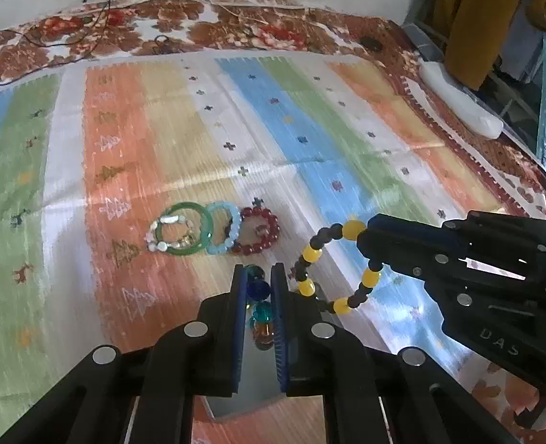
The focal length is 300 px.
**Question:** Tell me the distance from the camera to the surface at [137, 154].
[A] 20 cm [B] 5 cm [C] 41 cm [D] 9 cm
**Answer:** [C] 41 cm

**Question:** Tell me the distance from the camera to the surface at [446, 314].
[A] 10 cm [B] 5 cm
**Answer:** [A] 10 cm

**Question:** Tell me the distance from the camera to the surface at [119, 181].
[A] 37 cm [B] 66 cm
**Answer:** [A] 37 cm

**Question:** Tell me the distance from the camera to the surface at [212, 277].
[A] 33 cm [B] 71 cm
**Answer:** [A] 33 cm

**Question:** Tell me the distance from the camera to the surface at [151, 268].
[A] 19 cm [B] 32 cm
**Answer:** [B] 32 cm

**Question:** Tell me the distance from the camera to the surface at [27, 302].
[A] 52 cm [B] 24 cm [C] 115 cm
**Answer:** [B] 24 cm

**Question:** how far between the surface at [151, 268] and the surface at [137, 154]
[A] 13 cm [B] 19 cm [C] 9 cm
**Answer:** [B] 19 cm

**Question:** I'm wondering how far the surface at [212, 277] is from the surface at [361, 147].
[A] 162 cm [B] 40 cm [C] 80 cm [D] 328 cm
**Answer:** [B] 40 cm

